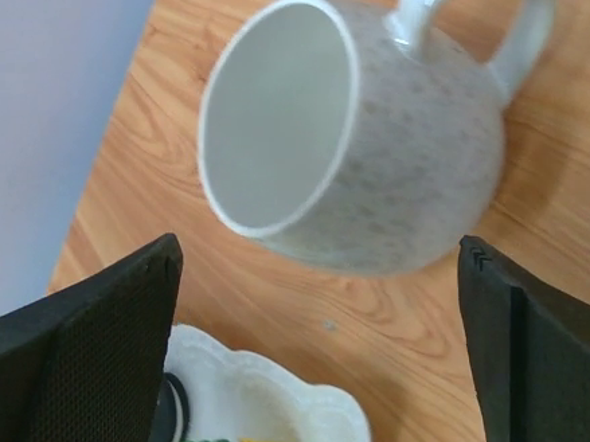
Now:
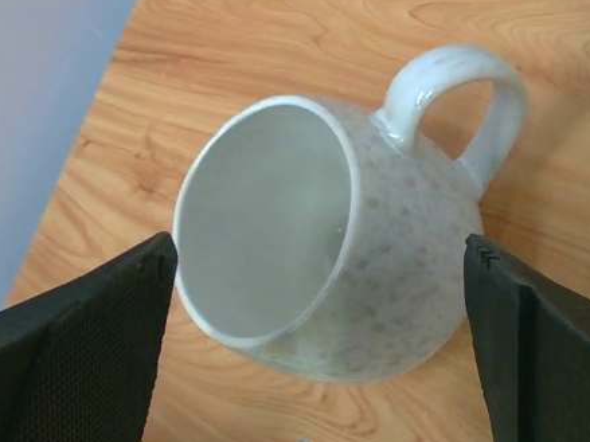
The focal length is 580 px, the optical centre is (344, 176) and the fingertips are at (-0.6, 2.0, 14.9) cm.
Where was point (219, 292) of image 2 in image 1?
[238, 183]
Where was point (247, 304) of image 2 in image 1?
[262, 195]
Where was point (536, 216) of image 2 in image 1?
[565, 127]
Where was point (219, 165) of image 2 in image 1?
[242, 65]
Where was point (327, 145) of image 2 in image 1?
[336, 47]
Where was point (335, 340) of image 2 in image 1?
[334, 237]
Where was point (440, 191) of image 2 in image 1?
[451, 98]
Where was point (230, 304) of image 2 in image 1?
[246, 195]
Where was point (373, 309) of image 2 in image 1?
[370, 211]
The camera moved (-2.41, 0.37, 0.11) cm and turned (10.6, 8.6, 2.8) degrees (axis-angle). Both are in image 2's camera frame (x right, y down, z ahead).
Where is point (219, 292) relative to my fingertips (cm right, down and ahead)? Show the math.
Same point in image 1: (238, 183)
Lens distortion: small
With the camera's turn undone = (238, 183) rotated by (-10.6, -8.6, -2.8) degrees = (145, 302)
Shift in x = 145 - 219 = -74 px
Pixels from centre = 145 - 344 = -199 px
Depth = (focal length × move right - pixels from centre × move ahead) / shift = (580 × (-2.41) - (-199) × 0.11) / (-74) = (-1397.8 - (-21.89)) / (-74) = -1375.91 / (-74) = 18.6 cm
Right of the camera = (x - centre x) × depth / focal length = (219 - 344) × 18.6 / 580 = -4.0 cm
Down from the camera = (y - centre y) × depth / focal length = (292 - 176) × 18.6 / 580 = 3.7 cm
From the fingertips = (right, down, depth) - fingertips = (-4.0, 3.7, 18.6) - (-0.6, 2.0, 14.9) = (-3.4, 1.7, 3.7) cm
Between the fingers? no
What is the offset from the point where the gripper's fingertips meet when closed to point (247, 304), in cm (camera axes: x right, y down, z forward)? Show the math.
Same point in image 1: (262, 195)
Lens distortion: small
With the camera's turn undone = (262, 195) rotated by (-10.6, -8.6, -2.8) degrees = (171, 314)
Shift in x = 171 - 247 = -76 px
Pixels from centre = 171 - 344 = -173 px
Depth = (focal length × move right - pixels from centre × move ahead) / shift = (580 × (-2.41) - (-173) × 0.11) / (-76) = (-1397.8 - (-19.03)) / (-76) = -1378.77 / (-76) = 18.1 cm
Right of the camera = (x - centre x) × depth / focal length = (247 - 344) × 18.1 / 580 = -3.0 cm
Down from the camera = (y - centre y) × depth / focal length = (304 - 176) × 18.1 / 580 = 4.0 cm
From the fingertips = (right, down, depth) - fingertips = (-3.0, 4.0, 18.1) - (-0.6, 2.0, 14.9) = (-2.4, 2.0, 3.2) cm
Between the fingers? no
